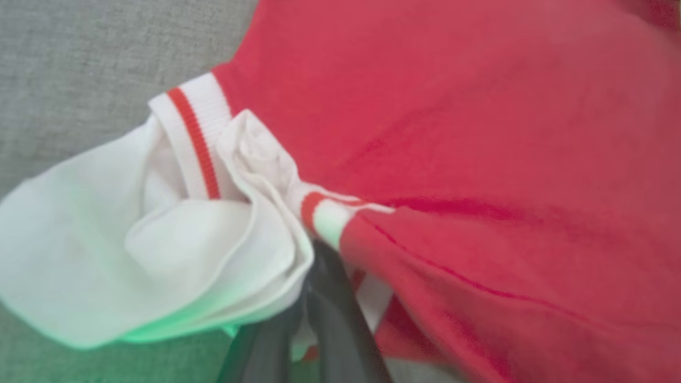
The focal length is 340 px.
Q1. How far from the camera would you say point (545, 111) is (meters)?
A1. 0.153 m.

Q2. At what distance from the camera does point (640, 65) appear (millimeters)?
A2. 184 mm.

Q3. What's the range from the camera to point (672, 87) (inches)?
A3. 7.3 in.

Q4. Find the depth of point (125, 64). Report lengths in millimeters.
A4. 96 mm.

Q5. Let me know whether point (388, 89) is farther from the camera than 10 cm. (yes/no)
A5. Yes.

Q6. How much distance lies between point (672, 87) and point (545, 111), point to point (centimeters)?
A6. 9.4 cm.

